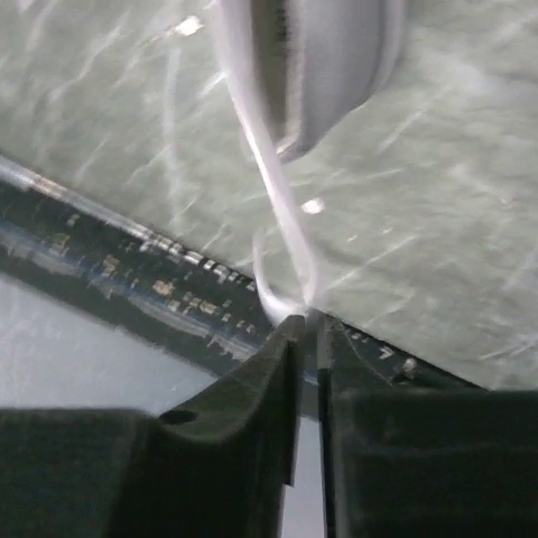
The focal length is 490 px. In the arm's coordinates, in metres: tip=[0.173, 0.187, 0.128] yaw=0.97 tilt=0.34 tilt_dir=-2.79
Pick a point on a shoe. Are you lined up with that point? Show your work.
Shoe: at (328, 56)
Going straight down, the gripper lands at: (386, 156)
Offset right in the image ≈ -0.012 m
Offset up in the image ≈ 0.062 m
Image right, in the arm's axes = (cos(yaw), sin(yaw)) = (cos(0.97), sin(0.97)) = (0.565, 0.825)
Image up, in the arm's axes = (-sin(yaw), cos(yaw)) = (-0.825, 0.565)
Move = offset right · image right + offset up · image up = -0.012 · (0.565, 0.825) + 0.062 · (-0.825, 0.565) = (-0.058, 0.025) m
New position = tip + move = (0.173, 0.187) + (-0.058, 0.025) = (0.115, 0.212) m
Distance to move = √((-0.058)² + 0.025²) = 0.063 m
Lined up (within 0.02 m)? 0.063 ≥ 0.02, so no
